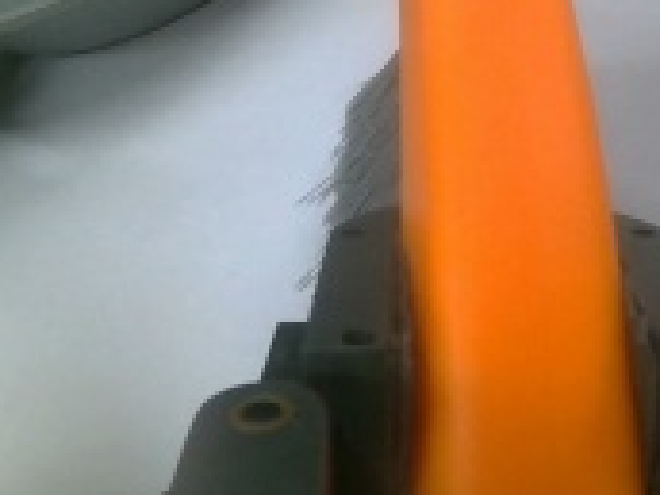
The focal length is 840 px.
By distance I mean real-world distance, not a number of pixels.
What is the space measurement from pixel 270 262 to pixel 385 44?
0.187 feet

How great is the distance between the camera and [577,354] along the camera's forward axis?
76 millimetres

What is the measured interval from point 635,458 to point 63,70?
0.215m

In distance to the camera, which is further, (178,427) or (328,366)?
(178,427)

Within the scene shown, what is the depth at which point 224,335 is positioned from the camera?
17.0 cm

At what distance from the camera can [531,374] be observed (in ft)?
0.247

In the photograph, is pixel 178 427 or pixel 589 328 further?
pixel 178 427

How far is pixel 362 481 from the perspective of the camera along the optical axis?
0.076 meters

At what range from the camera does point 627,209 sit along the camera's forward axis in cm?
13.9

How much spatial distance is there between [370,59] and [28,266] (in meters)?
0.097

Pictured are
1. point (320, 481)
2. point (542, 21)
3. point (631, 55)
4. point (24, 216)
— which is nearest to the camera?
point (320, 481)

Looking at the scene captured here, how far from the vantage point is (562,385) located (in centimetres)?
7.5

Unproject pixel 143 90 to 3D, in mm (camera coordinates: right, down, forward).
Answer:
(-48, -42, 225)

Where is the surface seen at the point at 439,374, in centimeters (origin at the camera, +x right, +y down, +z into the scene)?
(1.0, 1.2, 7.8)

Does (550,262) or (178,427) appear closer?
(550,262)

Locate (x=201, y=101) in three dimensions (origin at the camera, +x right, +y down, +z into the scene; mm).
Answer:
(-31, -36, 211)

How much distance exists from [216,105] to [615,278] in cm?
14.3

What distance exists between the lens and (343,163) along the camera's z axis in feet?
0.582

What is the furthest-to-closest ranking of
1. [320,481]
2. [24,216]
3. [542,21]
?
[24,216], [542,21], [320,481]

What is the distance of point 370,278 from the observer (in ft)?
0.289

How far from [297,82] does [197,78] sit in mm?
33

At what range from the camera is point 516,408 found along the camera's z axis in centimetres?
7.4

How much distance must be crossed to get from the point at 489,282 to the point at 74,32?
6.88 inches
